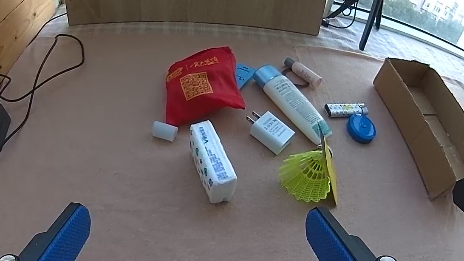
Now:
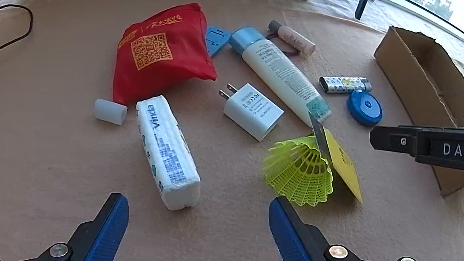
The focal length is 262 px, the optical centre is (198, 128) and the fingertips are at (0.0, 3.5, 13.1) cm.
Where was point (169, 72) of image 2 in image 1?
[210, 102]
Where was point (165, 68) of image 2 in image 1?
[207, 100]
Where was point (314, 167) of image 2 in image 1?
[318, 174]
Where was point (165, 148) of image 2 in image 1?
[213, 157]
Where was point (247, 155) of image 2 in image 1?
[267, 165]
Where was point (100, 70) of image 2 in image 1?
[150, 98]
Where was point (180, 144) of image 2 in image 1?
[223, 154]
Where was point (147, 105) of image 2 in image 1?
[198, 127]
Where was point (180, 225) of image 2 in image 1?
[218, 214]
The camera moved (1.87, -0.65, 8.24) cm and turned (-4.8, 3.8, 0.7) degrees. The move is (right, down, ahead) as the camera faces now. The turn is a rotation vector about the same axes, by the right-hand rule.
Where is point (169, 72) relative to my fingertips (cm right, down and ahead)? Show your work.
Same point in image 1: (210, 102)
Lens distortion: small
Corrected for the turn = (210, 102) rotated by (4.8, -3.8, -0.7) degrees = (192, 80)
Parallax in x = 192 - 169 = 23 px
Pixels from centre = 192 - 198 = -6 px
Depth = (focal length · move right - pixels from centre · move ahead) / parallax = (262 · 1.87 - (-6) · 8.24) / 23 = (489.94 - (-49.44)) / 23 = 539.38 / 23 = 23.5 cm
Right of the camera = (x - centre x) · depth / focal length = (169 - 198) · 23.5 / 262 = -2.6 cm
Down from the camera = (y - centre y) · depth / focal length = (72 - 128) · 23.5 / 262 = -5.0 cm
Offset = (right, down, depth) - fingertips = (-2.6, -5.0, 23.5) - (0.0, 3.5, 13.1) = (-2.6, -8.5, 10.4) cm
Between the fingers? no
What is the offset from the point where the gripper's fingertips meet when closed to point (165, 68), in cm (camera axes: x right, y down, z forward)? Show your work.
Same point in image 1: (207, 100)
Lens distortion: small
Corrected for the turn = (207, 100) rotated by (4.8, -3.8, -0.7) degrees = (189, 78)
Parallax in x = 189 - 165 = 24 px
Pixels from centre = 189 - 198 = -9 px
Depth = (focal length · move right - pixels from centre · move ahead) / parallax = (262 · 1.87 - (-9) · 8.24) / 24 = (489.94 - (-74.16)) / 24 = 564.1 / 24 = 23.5 cm
Right of the camera = (x - centre x) · depth / focal length = (165 - 198) · 23.5 / 262 = -3.0 cm
Down from the camera = (y - centre y) · depth / focal length = (68 - 128) · 23.5 / 262 = -5.4 cm
Offset = (right, down, depth) - fingertips = (-3.0, -5.4, 23.5) - (0.0, 3.5, 13.1) = (-3.0, -8.9, 10.4) cm
Between the fingers? no
